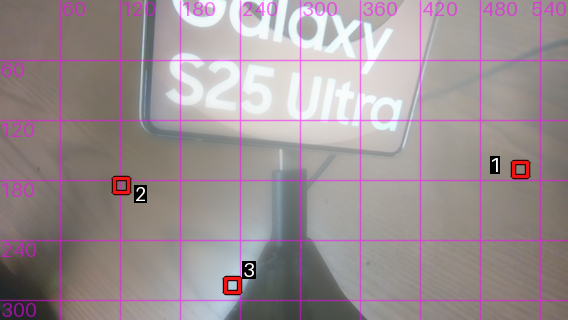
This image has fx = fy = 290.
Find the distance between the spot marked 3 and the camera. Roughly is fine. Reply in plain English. 28 cm from the camera.
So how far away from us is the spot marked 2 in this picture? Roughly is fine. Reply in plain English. The depth is 34 cm.
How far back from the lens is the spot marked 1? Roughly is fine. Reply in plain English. The camera is 23 cm from the spot marked 1.
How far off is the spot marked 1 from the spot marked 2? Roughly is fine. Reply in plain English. Estimated: 39 cm.
